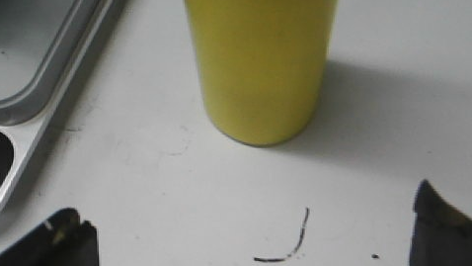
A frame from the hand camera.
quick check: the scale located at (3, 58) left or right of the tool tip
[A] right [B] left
B
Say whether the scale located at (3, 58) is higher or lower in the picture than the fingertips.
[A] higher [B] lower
A
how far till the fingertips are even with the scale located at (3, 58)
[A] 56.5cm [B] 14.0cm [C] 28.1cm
B
